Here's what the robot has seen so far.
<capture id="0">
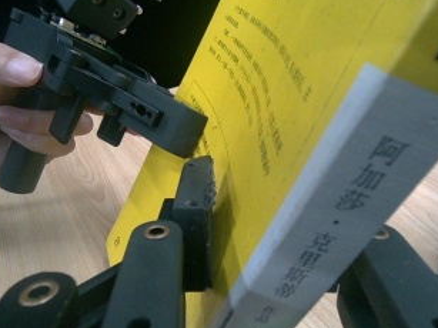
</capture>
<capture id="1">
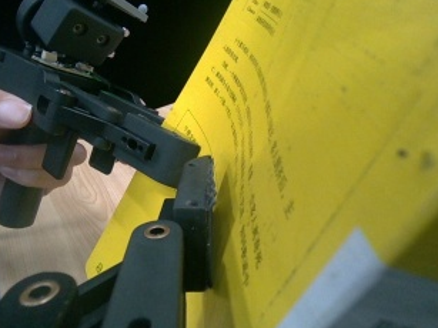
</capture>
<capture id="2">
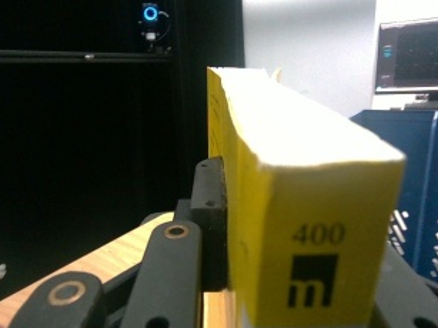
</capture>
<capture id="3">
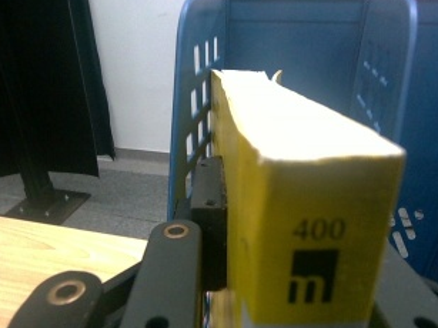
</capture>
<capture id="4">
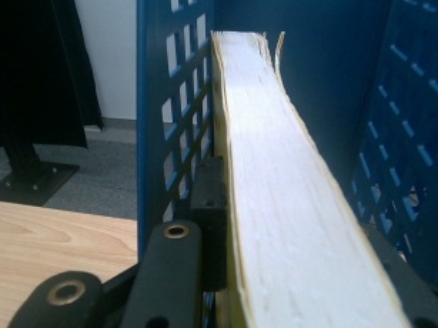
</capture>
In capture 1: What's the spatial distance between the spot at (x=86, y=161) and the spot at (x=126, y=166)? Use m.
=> 0.058
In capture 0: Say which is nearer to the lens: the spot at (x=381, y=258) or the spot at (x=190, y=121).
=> spot at (x=381, y=258)
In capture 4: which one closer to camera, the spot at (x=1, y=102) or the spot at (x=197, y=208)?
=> spot at (x=197, y=208)
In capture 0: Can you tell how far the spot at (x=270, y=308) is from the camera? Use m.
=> 0.065
